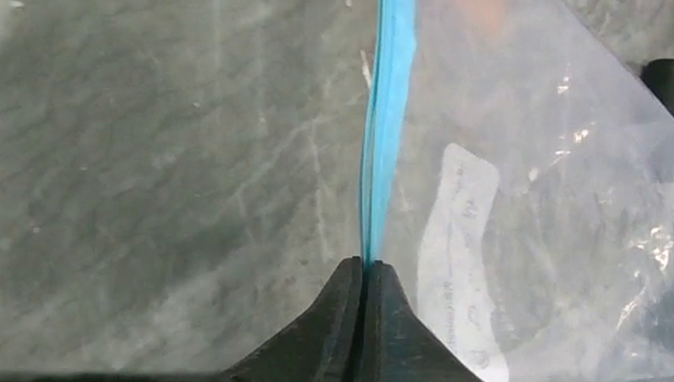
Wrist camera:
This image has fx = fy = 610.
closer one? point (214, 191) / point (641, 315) point (214, 191)
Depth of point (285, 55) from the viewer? 21 centimeters
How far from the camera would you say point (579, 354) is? 32 centimeters
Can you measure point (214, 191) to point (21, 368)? 7 centimeters
